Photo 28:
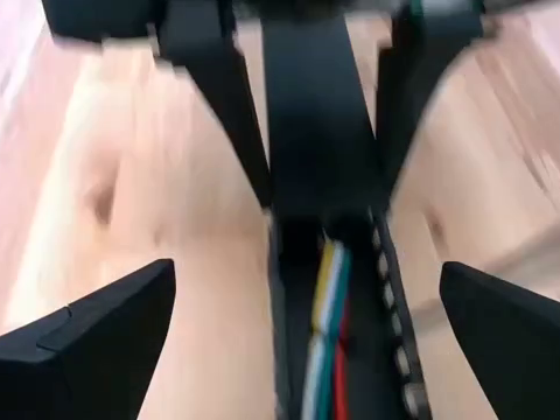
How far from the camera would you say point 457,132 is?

Roughly 24.2 cm.

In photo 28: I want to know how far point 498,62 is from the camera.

About 27.6 cm from the camera.

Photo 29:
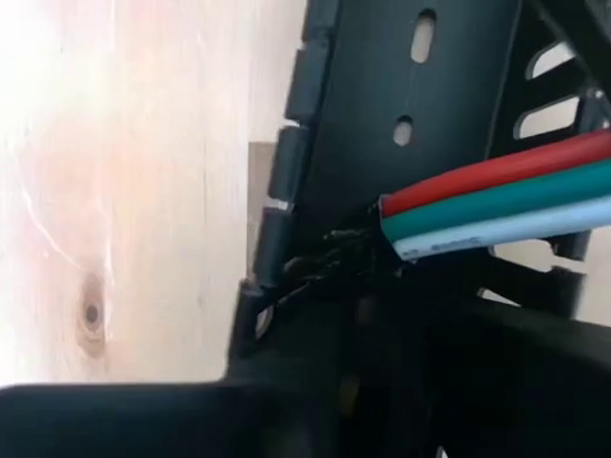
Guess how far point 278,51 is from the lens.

I'd say 11.9 cm.

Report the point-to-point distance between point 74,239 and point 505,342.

Best guess: 12.7 cm.

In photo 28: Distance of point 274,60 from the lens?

Approximately 20.3 cm.

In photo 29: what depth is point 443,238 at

Point 443,238 sits about 7.6 cm away.

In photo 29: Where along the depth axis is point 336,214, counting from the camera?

10.4 cm or so.

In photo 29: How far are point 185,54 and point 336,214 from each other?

6.7 cm or so.

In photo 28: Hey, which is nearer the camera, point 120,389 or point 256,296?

Point 120,389 is closer.

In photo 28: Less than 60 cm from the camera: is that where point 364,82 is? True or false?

True

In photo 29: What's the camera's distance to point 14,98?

Point 14,98 sits about 13.6 cm away.

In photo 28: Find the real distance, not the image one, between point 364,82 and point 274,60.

approx 9.4 cm

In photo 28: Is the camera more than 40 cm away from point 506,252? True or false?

False

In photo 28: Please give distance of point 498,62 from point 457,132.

About 8.2 cm.

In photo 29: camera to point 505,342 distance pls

6.2 cm, roughly.

